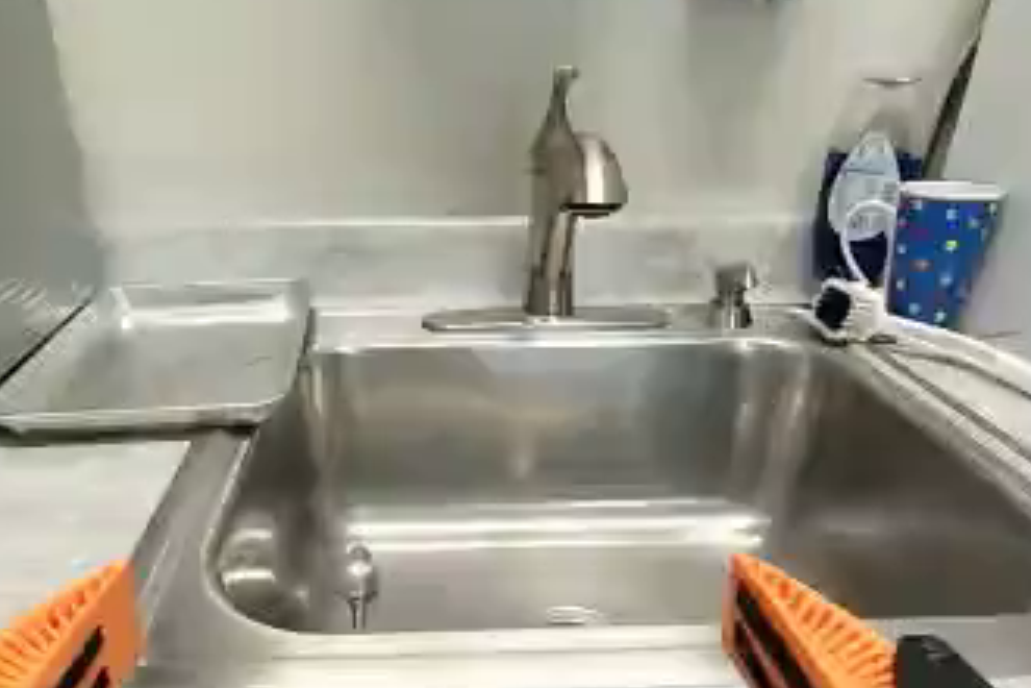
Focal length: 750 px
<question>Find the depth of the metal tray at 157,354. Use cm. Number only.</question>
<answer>71.9</answer>
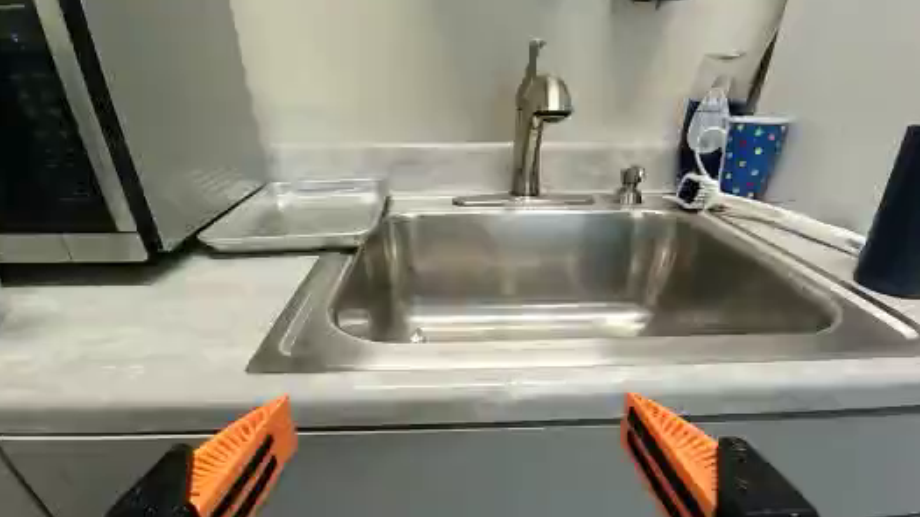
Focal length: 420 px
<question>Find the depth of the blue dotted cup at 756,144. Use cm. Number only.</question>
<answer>66.7</answer>
